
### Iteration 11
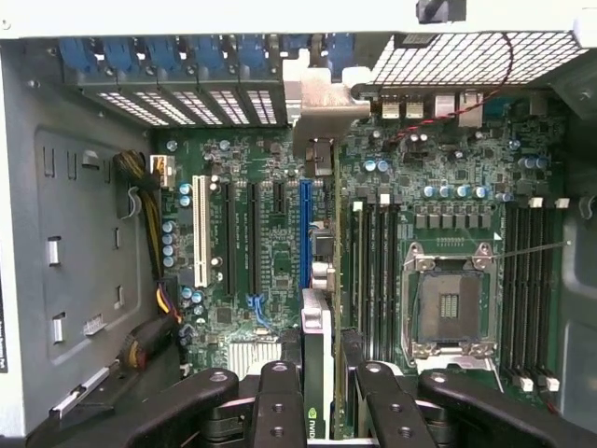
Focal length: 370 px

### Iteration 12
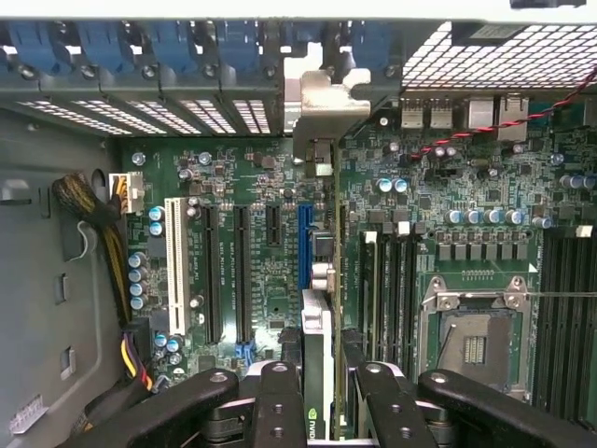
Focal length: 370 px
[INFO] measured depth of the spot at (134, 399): 19.2 cm
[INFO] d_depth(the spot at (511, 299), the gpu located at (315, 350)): 11.2 cm
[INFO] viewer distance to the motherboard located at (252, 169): 23.8 cm
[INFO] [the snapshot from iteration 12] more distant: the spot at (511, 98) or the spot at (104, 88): The spot at (511, 98)
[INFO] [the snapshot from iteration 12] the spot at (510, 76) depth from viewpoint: 17.8 cm
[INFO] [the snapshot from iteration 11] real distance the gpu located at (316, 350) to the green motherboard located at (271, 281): 17.0 cm
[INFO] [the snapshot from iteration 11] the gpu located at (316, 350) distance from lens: 13.2 cm
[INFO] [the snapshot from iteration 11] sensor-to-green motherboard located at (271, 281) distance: 30.0 cm
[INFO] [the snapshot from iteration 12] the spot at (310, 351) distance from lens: 13.2 cm
